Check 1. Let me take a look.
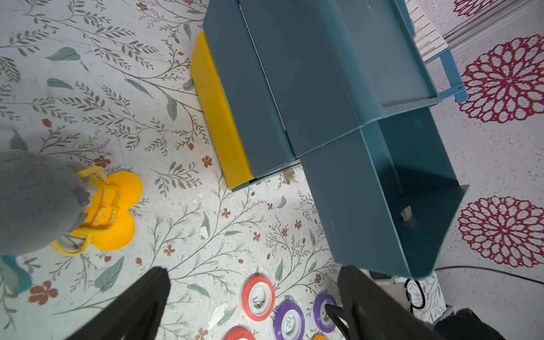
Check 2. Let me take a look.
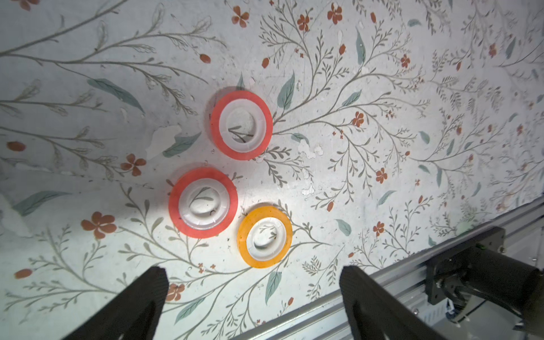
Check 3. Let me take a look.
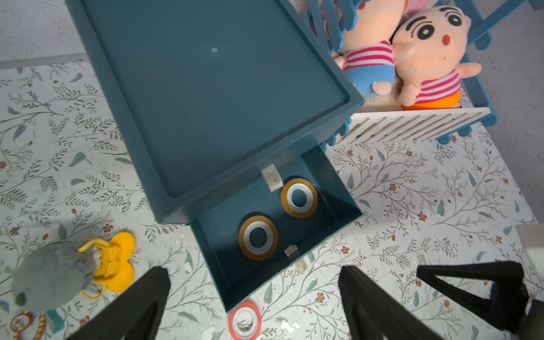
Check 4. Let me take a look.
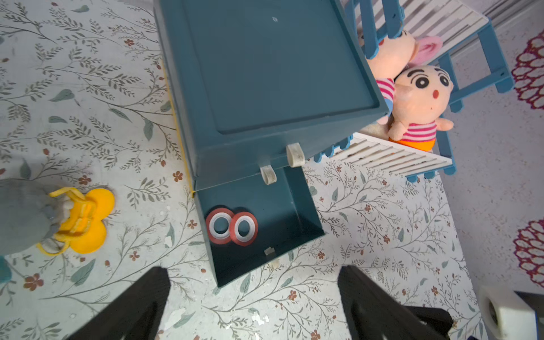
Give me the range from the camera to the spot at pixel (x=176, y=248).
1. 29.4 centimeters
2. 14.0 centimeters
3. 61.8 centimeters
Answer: 1
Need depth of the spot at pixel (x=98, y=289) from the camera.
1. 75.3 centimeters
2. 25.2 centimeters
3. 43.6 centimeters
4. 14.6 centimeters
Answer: 2
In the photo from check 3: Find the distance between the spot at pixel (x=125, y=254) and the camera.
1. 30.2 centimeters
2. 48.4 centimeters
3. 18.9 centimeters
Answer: 1
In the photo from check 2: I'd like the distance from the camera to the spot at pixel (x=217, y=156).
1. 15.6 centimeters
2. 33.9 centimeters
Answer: 1
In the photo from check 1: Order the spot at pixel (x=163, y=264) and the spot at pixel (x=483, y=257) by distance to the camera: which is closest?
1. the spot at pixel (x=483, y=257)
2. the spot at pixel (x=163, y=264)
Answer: 2
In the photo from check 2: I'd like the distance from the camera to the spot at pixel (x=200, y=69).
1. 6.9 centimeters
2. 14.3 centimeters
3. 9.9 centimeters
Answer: 2
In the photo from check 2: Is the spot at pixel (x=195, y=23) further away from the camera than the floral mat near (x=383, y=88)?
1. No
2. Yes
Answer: 1
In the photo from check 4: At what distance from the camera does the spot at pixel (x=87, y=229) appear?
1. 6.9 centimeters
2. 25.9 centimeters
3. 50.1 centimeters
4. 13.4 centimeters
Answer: 2
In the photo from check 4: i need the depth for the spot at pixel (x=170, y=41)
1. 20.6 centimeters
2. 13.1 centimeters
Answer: 2
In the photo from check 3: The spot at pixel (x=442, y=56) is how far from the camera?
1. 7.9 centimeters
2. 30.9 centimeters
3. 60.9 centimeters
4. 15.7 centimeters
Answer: 2
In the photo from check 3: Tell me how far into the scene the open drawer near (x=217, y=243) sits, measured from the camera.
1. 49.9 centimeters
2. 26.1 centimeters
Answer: 2
